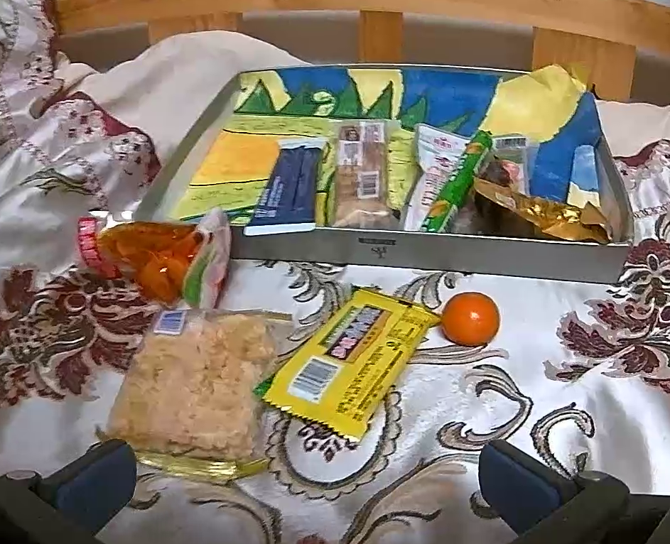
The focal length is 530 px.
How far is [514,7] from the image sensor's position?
0.479 m

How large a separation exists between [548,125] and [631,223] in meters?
0.172

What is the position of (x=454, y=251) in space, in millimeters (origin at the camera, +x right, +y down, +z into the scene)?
(74, -14, 325)

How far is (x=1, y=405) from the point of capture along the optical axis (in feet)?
0.781

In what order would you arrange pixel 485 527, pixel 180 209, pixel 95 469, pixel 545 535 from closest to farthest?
pixel 545 535, pixel 95 469, pixel 485 527, pixel 180 209

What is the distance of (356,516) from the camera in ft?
0.617

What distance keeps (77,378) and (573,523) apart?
265 millimetres

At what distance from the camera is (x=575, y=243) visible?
11.74 inches

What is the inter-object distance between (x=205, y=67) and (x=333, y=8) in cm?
14.9

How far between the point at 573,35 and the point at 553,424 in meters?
0.449

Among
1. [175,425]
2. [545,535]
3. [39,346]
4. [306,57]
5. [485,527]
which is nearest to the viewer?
[545,535]

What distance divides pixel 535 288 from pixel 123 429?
249mm

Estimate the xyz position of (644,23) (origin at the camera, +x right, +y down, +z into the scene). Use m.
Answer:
(0.326, -0.268, 0.447)

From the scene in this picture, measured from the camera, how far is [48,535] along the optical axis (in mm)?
62

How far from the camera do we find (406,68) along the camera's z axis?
0.494 m

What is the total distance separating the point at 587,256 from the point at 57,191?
38.0cm

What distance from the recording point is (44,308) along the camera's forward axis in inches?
11.96

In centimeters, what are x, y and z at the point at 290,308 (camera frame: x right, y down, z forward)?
(-2.7, 2.2, 31.6)

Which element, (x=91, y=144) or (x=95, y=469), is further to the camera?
(x=91, y=144)

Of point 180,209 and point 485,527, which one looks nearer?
point 485,527

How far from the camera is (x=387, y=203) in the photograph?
0.349 metres

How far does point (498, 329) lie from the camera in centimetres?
28.6

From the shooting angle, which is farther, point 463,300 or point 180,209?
point 180,209
